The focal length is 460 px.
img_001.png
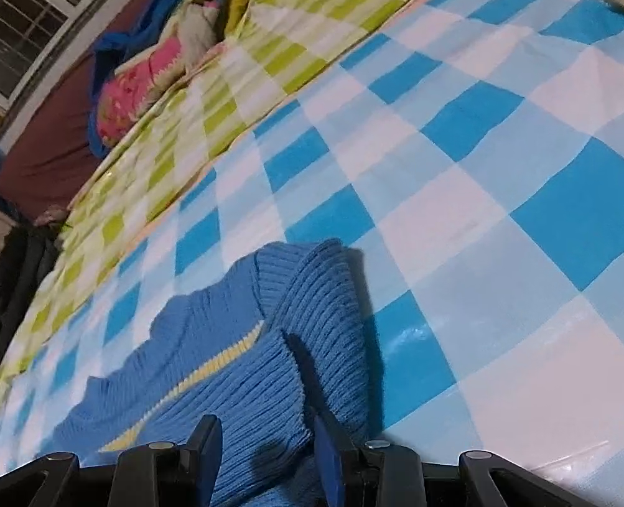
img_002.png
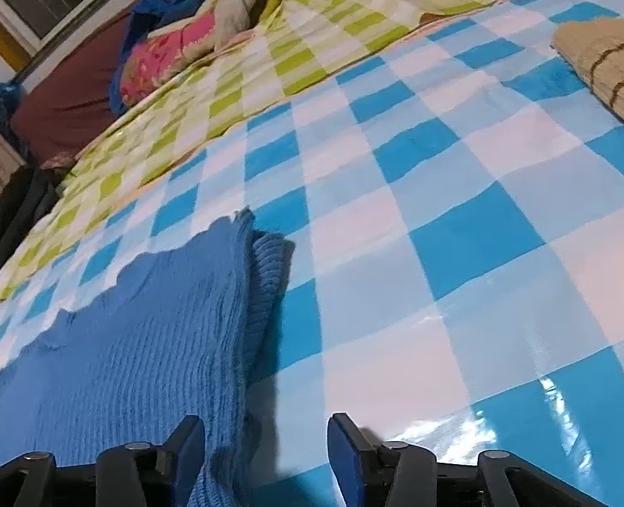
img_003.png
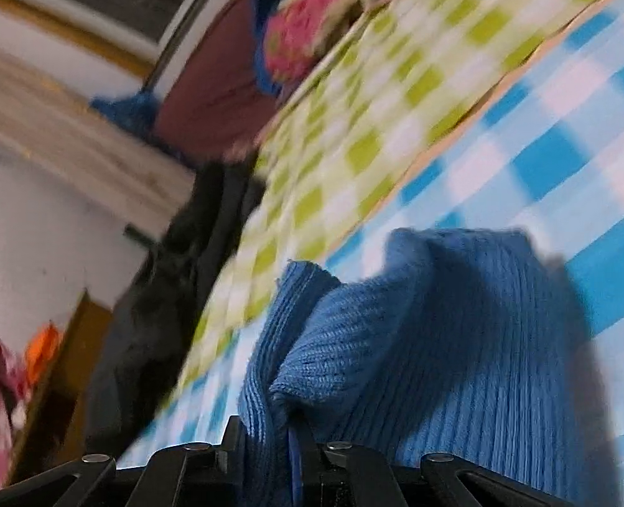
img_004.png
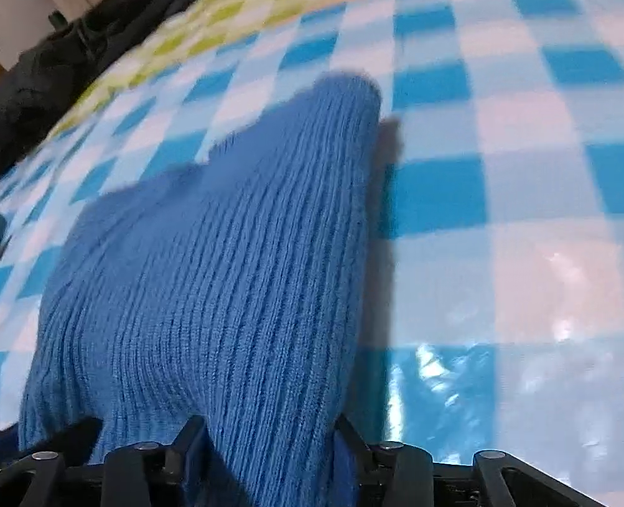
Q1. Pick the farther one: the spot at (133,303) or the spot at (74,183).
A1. spot at (74,183)

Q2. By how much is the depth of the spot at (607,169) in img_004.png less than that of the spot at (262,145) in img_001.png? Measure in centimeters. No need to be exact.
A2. 23

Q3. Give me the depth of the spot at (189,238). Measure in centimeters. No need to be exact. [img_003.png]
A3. 90

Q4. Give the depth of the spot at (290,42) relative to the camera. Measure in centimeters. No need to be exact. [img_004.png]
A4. 44

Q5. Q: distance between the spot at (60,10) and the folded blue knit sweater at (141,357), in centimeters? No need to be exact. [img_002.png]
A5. 252

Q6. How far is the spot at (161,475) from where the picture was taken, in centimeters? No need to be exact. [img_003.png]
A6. 7

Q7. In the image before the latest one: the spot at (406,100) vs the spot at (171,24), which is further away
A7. spot at (171,24)

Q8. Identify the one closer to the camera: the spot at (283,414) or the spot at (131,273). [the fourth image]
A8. spot at (283,414)

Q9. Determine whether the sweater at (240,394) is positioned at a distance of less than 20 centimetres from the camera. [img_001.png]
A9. yes

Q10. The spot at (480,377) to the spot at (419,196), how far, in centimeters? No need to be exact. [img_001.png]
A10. 11

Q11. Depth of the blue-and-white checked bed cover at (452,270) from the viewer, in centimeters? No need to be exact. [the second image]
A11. 20

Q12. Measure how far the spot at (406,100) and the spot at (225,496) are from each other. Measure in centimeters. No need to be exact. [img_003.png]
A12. 52

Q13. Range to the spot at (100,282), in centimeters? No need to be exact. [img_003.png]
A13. 210

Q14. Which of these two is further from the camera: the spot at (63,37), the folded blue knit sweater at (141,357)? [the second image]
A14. spot at (63,37)

